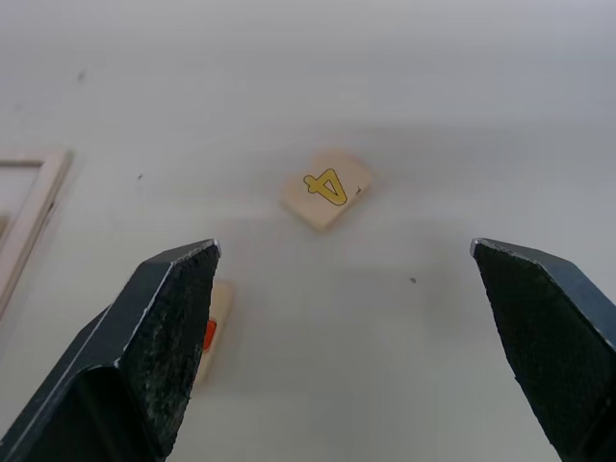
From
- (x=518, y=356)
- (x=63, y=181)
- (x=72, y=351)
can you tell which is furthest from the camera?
(x=63, y=181)

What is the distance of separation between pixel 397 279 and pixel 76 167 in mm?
155

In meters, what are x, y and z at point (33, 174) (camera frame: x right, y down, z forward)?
(-0.129, -0.025, 0.175)

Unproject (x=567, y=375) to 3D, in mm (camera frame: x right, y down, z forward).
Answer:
(46, 26, 66)

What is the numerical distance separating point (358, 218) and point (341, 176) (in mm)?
23

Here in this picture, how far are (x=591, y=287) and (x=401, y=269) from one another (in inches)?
2.96

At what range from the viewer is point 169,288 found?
0.229 feet

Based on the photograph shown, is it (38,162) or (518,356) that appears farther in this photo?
(38,162)

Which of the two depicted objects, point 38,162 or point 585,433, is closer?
point 585,433

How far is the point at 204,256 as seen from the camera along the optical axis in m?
0.091

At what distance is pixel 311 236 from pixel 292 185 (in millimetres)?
27

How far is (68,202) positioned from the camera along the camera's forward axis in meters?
0.167

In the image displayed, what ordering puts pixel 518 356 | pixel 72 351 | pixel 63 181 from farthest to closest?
pixel 63 181, pixel 518 356, pixel 72 351

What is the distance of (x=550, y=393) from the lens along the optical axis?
2.76 inches

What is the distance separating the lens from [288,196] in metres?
0.165

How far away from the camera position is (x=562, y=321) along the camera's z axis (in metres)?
0.067

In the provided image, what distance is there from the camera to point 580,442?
0.063 m

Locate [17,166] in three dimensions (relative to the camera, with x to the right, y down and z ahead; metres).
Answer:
(-0.138, -0.029, 0.177)

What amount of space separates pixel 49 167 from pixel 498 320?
0.196 m

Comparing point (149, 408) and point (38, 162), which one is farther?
point (38, 162)

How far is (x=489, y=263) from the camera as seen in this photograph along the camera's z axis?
0.093 meters

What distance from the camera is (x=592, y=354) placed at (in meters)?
0.060

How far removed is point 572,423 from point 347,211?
108mm
